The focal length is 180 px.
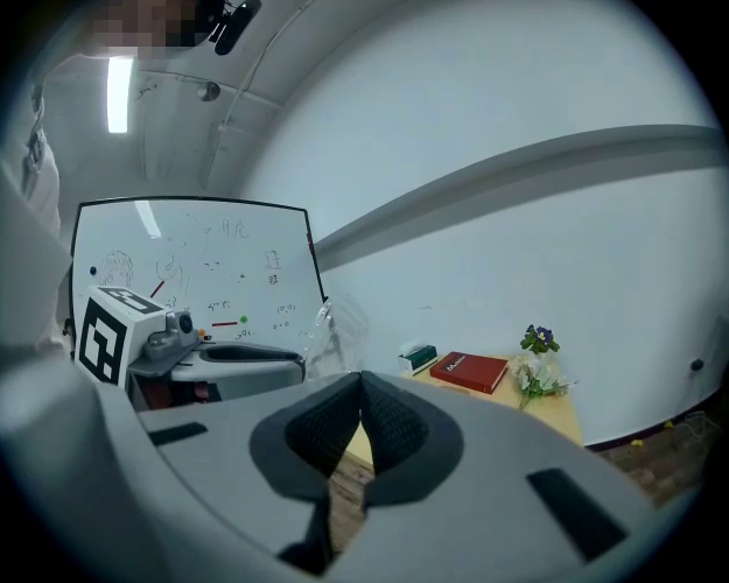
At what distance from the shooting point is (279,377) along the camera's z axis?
123 mm

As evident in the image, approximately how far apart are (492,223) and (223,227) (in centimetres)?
113.4

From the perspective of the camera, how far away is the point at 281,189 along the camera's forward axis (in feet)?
3.897

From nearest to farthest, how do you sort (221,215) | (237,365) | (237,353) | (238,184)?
(237,365) → (237,353) → (221,215) → (238,184)

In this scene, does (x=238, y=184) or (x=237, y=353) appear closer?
(x=237, y=353)

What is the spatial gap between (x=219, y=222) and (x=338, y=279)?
2.397ft

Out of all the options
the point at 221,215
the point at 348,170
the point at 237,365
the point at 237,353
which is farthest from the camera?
the point at 348,170

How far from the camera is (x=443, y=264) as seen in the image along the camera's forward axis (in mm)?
733

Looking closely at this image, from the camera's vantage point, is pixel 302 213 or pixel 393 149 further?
pixel 302 213

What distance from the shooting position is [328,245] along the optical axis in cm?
107.9

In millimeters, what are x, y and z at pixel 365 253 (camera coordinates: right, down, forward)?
(7, -211, 966)

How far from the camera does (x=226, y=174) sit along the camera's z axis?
171.1 cm

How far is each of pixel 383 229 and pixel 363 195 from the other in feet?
0.659

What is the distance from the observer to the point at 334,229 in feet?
2.909

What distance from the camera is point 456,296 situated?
72.0 centimetres

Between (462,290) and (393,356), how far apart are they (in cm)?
51.5

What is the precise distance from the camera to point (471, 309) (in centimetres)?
68.6

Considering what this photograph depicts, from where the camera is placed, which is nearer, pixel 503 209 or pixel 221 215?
pixel 503 209

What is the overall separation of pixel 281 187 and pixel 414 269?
119.6 cm

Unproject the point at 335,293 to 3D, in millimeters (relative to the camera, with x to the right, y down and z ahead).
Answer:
(-195, 12, 1170)

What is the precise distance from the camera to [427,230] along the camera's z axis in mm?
748

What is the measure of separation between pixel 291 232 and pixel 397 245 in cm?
57.3

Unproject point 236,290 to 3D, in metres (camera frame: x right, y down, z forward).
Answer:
(-0.542, 0.000, 0.649)
